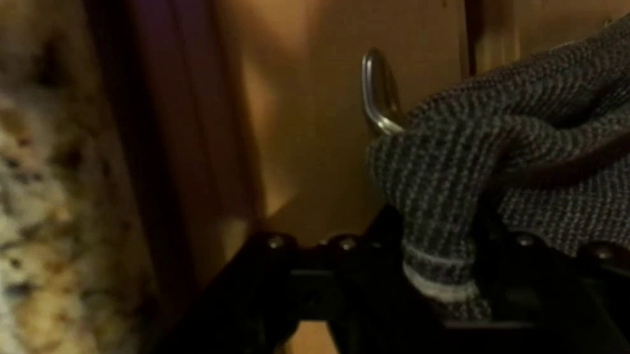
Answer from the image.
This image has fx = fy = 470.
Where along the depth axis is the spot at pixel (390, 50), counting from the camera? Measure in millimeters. 161 mm
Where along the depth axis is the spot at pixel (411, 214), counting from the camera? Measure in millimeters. 139 mm
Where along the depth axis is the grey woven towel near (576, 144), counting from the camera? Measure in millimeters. 151 mm
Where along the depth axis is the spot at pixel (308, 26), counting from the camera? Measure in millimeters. 137 mm
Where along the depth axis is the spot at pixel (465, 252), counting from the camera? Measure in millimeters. 137 mm
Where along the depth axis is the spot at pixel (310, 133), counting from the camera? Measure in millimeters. 141 mm
